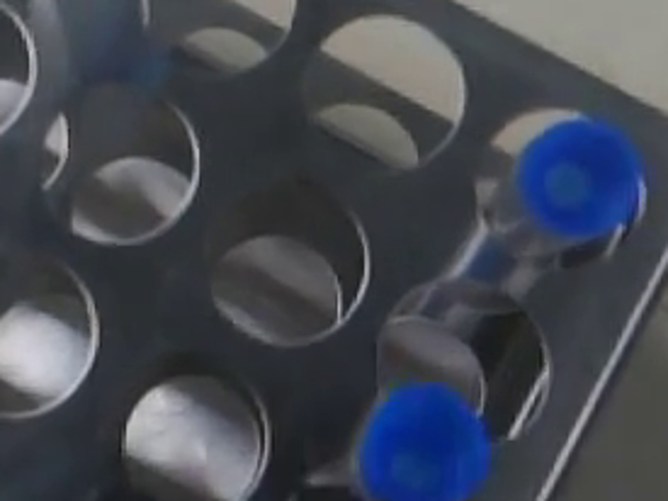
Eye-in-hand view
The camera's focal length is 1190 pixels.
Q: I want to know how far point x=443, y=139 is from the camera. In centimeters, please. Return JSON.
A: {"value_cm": 15.9}
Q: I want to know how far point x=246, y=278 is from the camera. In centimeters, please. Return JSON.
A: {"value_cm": 16.0}
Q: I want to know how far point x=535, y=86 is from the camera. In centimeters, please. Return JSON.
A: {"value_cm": 16.1}
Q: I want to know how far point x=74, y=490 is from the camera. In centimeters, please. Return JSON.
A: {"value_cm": 14.7}
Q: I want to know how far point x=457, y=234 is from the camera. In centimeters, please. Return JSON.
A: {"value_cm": 15.5}
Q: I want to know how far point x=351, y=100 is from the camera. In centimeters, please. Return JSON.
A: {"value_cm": 16.0}
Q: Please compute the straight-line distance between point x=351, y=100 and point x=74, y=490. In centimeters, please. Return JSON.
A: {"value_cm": 6.2}
